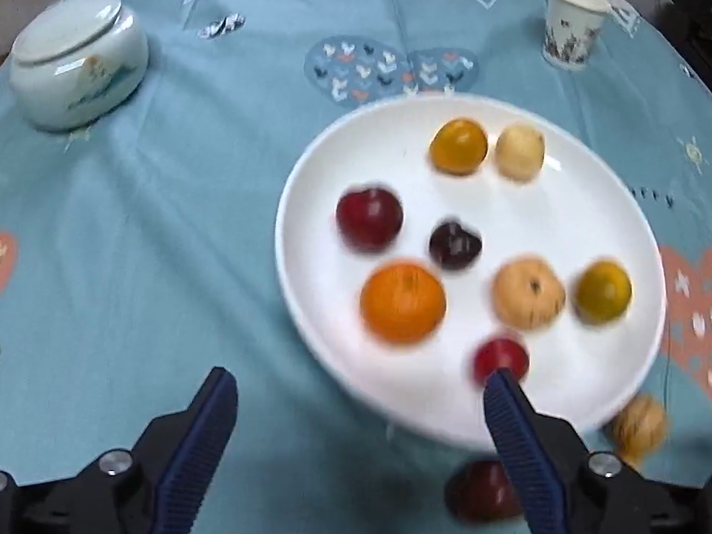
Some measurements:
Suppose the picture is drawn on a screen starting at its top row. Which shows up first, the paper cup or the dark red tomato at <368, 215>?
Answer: the paper cup
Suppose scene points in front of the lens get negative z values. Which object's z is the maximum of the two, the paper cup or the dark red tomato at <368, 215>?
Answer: the dark red tomato
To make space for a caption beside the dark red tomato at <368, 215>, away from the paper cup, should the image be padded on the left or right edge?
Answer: left
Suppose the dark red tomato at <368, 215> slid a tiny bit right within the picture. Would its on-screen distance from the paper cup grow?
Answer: no
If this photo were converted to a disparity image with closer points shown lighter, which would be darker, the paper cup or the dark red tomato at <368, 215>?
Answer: the paper cup
